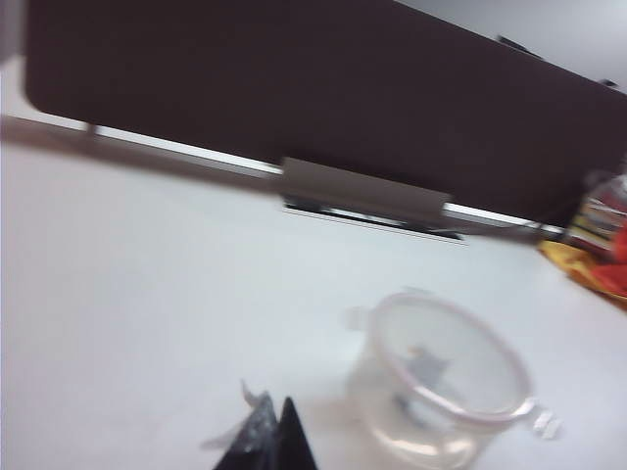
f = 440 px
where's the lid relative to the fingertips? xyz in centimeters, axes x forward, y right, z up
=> (32.0, 12.5, -7.6)
